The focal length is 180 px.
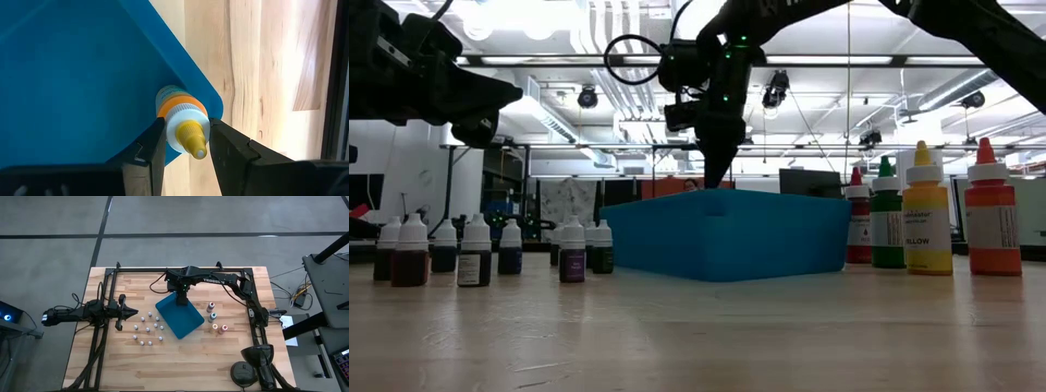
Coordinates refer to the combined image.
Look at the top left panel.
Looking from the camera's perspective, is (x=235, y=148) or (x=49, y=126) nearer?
(x=235, y=148)

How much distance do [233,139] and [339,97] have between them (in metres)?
0.22

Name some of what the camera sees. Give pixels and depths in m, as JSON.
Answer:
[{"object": "blue tray", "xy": [65, 81], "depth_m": 0.180}, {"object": "yellow-tipped food coloring bottle", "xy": [183, 125], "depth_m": 0.099}]

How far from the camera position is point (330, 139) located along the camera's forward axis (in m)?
0.23

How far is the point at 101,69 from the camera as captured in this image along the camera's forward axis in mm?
184

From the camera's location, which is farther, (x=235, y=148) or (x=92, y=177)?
(x=235, y=148)

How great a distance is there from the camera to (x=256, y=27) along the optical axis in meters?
0.20

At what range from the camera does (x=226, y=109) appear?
0.21 metres

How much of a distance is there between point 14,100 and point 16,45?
5.4 cm

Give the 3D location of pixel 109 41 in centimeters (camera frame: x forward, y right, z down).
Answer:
(18.0, -6.5, -5.7)

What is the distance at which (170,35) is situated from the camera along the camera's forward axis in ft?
0.59

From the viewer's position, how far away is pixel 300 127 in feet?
0.75

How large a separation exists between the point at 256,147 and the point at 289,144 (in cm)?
20.3

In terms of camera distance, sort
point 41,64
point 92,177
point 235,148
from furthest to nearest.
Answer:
1. point 41,64
2. point 235,148
3. point 92,177

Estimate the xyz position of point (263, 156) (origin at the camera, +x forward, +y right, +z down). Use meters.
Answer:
(0.063, 0.032, 0.021)

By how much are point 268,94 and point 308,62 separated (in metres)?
0.06

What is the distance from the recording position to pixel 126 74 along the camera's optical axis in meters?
0.19

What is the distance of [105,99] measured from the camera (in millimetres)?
188
